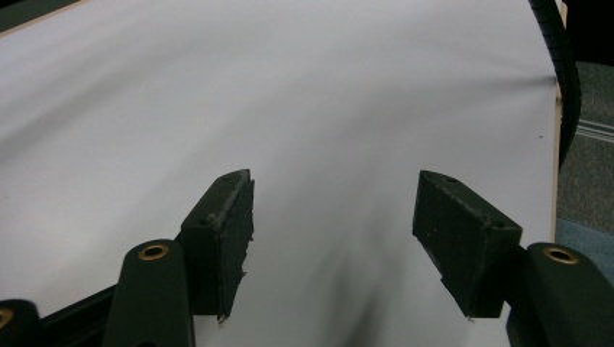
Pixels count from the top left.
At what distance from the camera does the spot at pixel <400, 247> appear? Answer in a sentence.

From the lens, the spot at pixel <400, 247> is about 147 mm away.

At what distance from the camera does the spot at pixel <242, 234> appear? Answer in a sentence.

From the lens, the spot at pixel <242, 234> is about 88 mm away.

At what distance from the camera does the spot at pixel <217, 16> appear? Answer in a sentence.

From the lens, the spot at pixel <217, 16> is about 333 mm away.

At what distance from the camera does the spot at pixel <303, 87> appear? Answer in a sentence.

From the lens, the spot at pixel <303, 87> is about 237 mm away.

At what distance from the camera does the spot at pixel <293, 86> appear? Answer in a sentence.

From the lens, the spot at pixel <293, 86> is about 239 mm away.

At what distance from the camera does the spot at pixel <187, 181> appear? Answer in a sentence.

From the lens, the spot at pixel <187, 181> is about 183 mm away.

